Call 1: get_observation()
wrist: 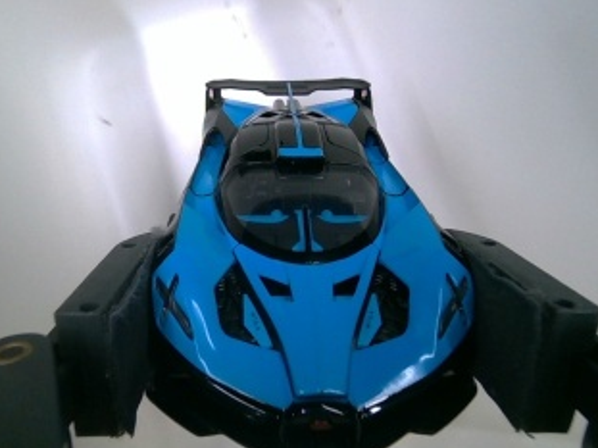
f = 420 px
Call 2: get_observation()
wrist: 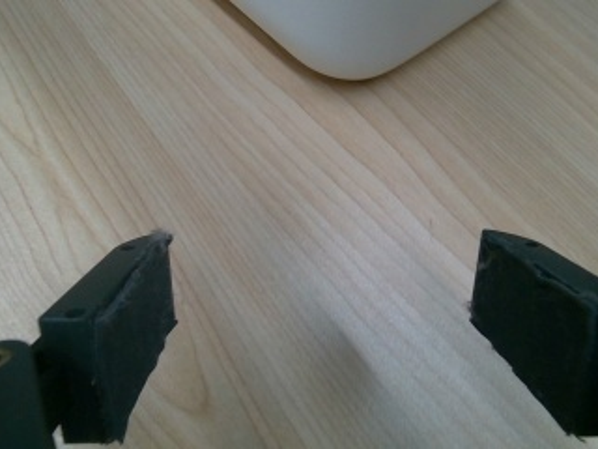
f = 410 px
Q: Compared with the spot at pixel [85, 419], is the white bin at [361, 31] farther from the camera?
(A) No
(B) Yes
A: B
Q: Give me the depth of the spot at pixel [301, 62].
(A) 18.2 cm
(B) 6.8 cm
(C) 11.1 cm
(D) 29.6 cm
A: A
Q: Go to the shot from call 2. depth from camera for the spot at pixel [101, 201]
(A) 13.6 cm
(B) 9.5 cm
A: A
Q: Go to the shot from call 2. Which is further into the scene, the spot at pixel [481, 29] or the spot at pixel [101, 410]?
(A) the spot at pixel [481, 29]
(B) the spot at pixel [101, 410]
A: A
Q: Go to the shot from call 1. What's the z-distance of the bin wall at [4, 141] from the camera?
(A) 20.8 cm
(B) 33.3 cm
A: A
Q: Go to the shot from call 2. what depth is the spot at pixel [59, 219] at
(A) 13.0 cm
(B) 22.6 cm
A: A
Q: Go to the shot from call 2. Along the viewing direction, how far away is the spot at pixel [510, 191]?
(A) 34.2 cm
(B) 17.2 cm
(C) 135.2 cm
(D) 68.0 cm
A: B
